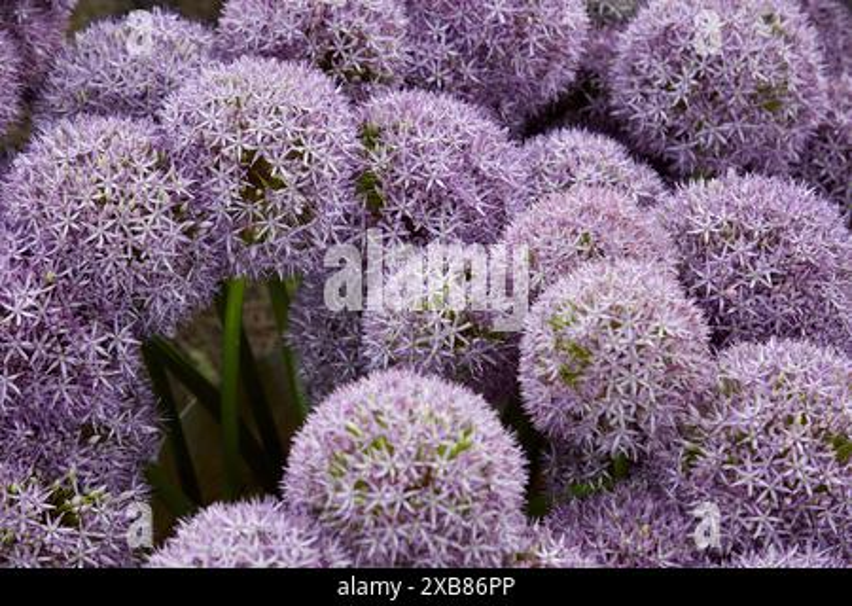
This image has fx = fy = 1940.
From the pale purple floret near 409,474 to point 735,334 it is twenty-nine centimetres.
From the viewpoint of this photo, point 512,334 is one hundred fifteen centimetres away.
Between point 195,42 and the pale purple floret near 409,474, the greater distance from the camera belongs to point 195,42.
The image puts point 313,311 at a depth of one hundred twenty-nine centimetres.
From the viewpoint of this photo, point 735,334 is one hundred twenty-one centimetres away.
